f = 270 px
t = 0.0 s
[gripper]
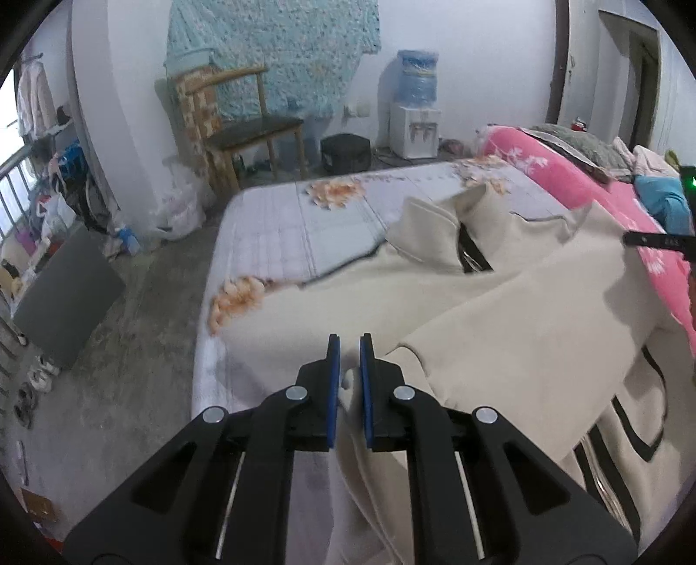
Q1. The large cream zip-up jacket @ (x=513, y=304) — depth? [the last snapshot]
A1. 6.1 inches

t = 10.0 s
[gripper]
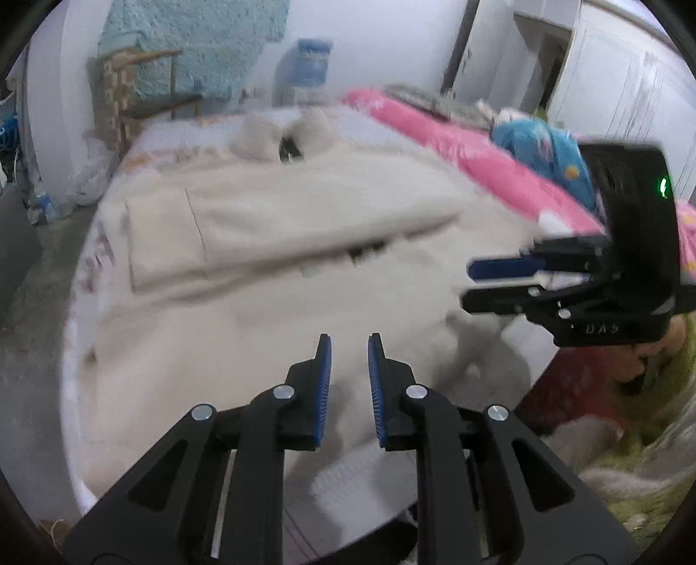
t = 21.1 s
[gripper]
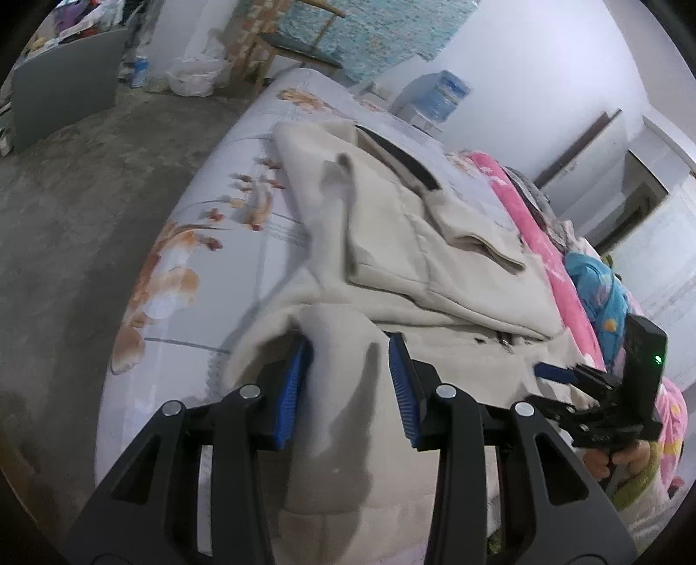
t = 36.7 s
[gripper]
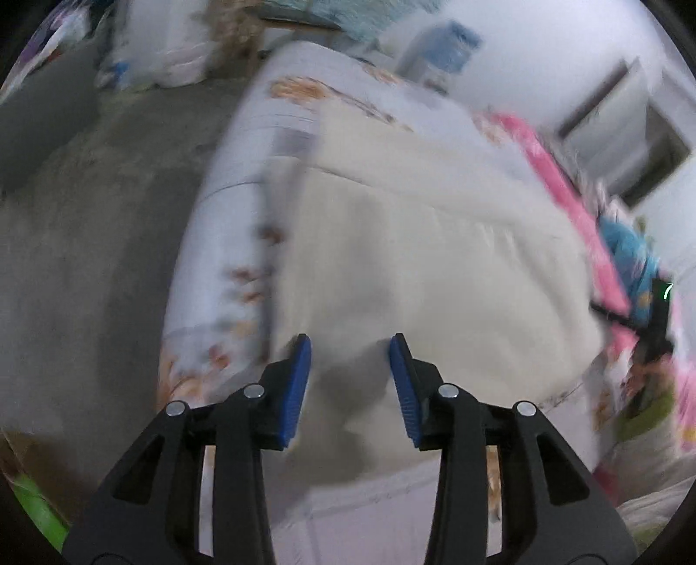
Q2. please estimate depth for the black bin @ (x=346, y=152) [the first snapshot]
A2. 51.1 inches

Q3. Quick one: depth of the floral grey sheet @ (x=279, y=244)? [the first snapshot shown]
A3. 13.0 inches

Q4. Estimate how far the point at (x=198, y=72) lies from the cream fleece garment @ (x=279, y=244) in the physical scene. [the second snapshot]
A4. 75.6 inches

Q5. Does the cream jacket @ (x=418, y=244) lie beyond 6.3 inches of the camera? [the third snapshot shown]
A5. Yes

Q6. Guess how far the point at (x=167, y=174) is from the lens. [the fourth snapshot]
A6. 25.2 inches

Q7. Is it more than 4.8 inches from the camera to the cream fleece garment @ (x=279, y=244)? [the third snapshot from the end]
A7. Yes

